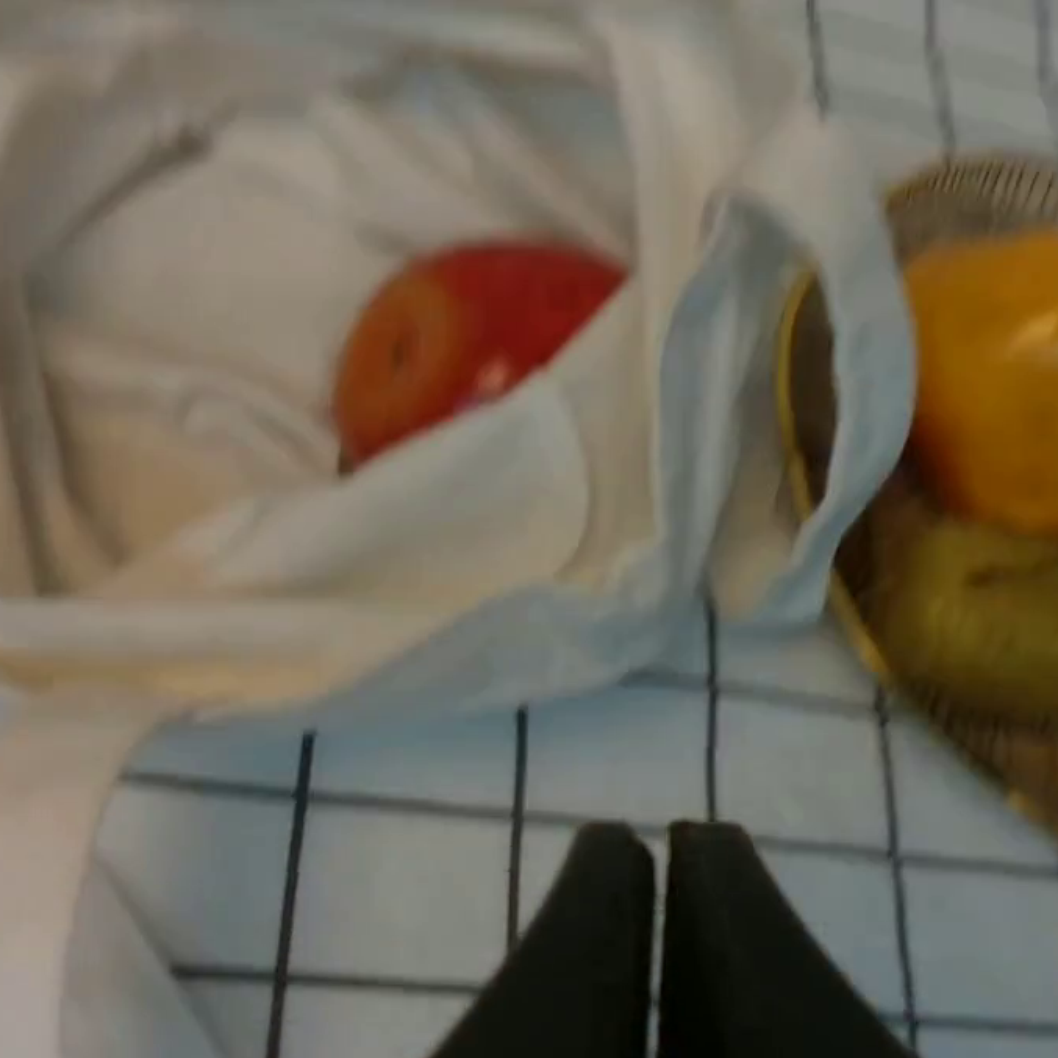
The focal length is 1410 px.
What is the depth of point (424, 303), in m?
0.29
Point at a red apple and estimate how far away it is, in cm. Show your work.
Pixel: (472, 319)
Opposite edges: (334, 388), (599, 258)
Span in the image = sqrt((599 - 334)^2 + (388 - 258)^2) = 295 px
Real span: about 6.4 cm
Depth = focal length * real span / span in the image = 1410 * 6.4 / 295 = 30.6 cm
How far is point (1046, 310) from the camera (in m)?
0.35
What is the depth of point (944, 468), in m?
0.37
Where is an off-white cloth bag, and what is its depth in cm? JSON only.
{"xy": [41, 218], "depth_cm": 31.1}
